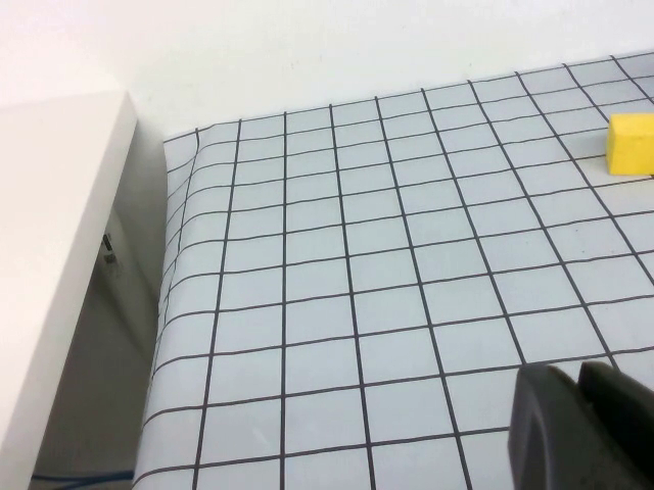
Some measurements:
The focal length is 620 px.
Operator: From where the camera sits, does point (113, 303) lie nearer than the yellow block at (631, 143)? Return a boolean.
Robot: False
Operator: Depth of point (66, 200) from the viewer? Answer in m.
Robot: 0.553 m.
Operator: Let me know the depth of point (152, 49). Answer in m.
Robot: 0.705 m.
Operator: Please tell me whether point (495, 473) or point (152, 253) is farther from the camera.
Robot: Point (152, 253).
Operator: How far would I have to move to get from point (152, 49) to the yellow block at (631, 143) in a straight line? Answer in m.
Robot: 0.506 m.
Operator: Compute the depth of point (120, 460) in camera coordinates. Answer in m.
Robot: 1.134 m.
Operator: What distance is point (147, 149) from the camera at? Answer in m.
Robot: 0.787 m.
